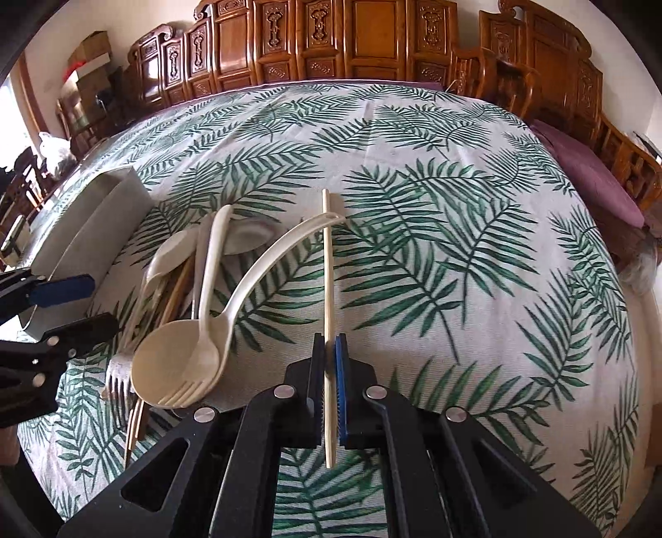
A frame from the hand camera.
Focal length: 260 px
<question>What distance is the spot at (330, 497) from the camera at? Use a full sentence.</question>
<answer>The spot at (330, 497) sits 8.9 centimetres from the camera.</answer>
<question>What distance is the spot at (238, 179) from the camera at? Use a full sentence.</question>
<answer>The spot at (238, 179) sits 22.9 centimetres from the camera.</answer>
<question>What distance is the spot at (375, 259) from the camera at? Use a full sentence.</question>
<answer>The spot at (375, 259) sits 16.3 centimetres from the camera.</answer>
